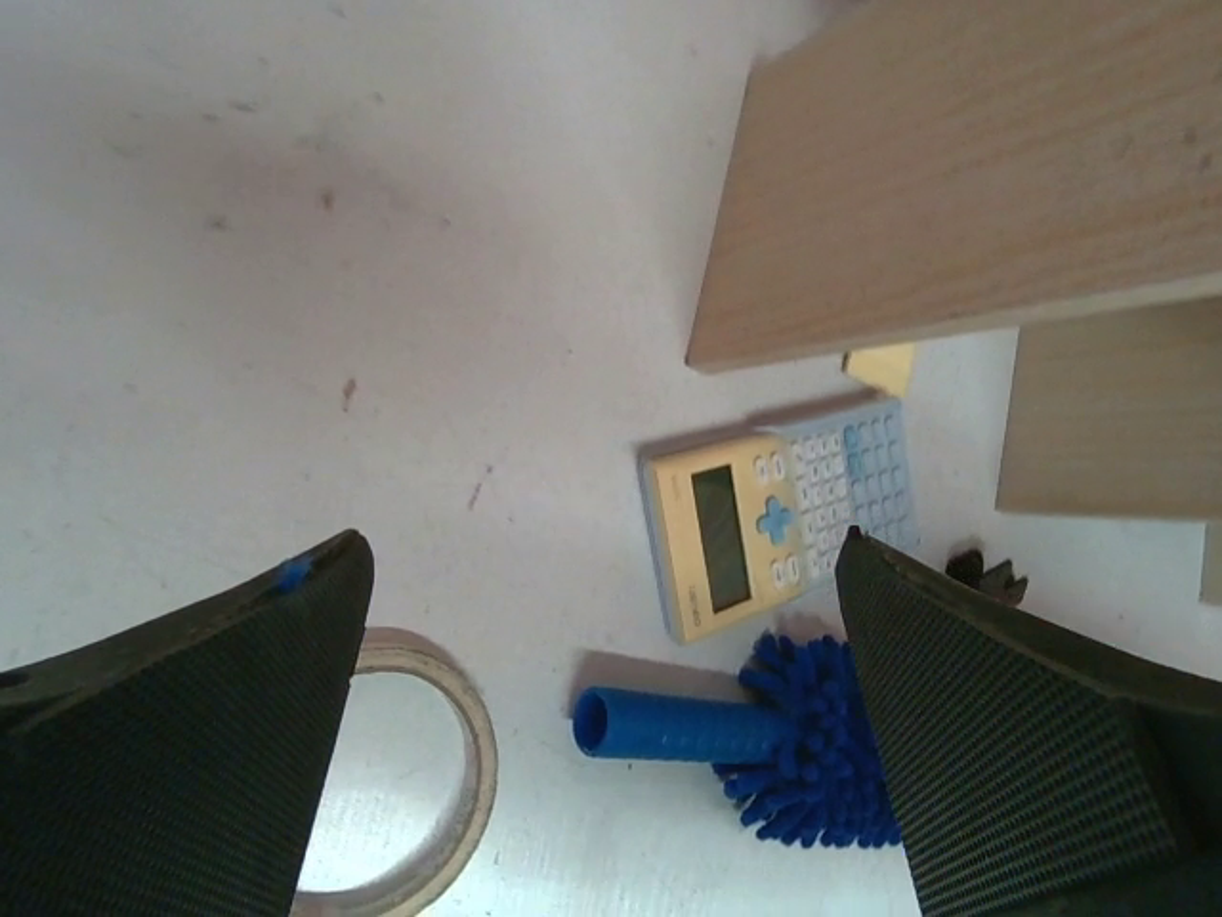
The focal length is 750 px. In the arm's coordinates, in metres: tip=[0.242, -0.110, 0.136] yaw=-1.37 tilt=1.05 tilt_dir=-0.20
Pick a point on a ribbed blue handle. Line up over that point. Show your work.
Ribbed blue handle: pixel (617, 725)
Going straight down, the gripper lands at: (397, 524)
Gap right in the image ≈ 0.071 m
Gap up in the image ≈ -0.072 m
Image right, in the arm's axes = (cos(yaw), sin(yaw)) = (cos(-1.37), sin(-1.37)) = (0.199, -0.980)
Image up, in the arm's axes = (-sin(yaw), cos(yaw)) = (0.980, 0.199)
Move = gap right × image right + gap up × image up = 0.071 × (0.199, -0.980) + (-0.072) × (0.980, 0.199) = (-0.056, -0.084) m
Goal = tip + move = (0.242, -0.110) + (-0.056, -0.084) = (0.186, -0.194) m
Distance to move = √((-0.056)² + (-0.084)²) = 0.101 m
Lined up already (within 0.02 m)? 0.101 ≥ 0.02, so no
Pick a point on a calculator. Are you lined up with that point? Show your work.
Calculator: pixel (749, 514)
Going straight down, the gripper lands at: (397, 524)
Gap right in the image ≈ 0.148 m
Gap up in the image ≈ 0.001 m
Image right, in the arm's axes = (cos(yaw), sin(yaw)) = (cos(-1.37), sin(-1.37)) = (0.199, -0.980)
Image up, in the arm's axes = (-sin(yaw), cos(yaw)) = (0.980, 0.199)
Move = gap right × image right + gap up × image up = 0.148 × (0.199, -0.980) + 0.001 × (0.980, 0.199) = (0.030, -0.145) m
Goal = tip + move = (0.242, -0.110) + (0.030, -0.145) = (0.272, -0.255) m
Distance to move = √(0.030² + (-0.145)²) = 0.148 m
Lined up (within 0.02 m)? 0.148 ≥ 0.02, so no
